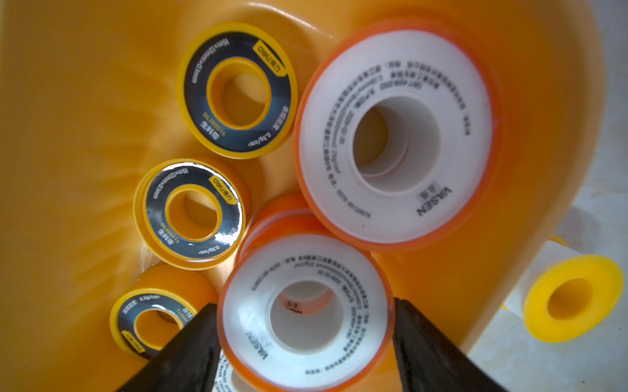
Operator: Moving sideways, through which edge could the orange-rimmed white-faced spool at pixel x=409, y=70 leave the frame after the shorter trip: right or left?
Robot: Right.
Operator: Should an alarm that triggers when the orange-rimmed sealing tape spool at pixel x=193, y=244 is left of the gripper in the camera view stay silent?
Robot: No.
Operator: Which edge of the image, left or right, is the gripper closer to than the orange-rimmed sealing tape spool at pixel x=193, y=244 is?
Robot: Right.
